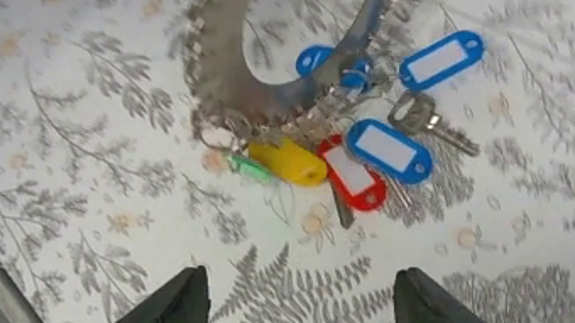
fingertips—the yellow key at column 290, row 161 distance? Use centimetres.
roughly 19.7 centimetres
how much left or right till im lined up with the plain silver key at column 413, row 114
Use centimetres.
5.8 centimetres right, roughly.
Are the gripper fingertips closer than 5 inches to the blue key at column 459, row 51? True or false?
False.
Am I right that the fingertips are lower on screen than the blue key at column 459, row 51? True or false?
True.
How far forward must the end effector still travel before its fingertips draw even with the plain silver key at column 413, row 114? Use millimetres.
181 millimetres ahead.
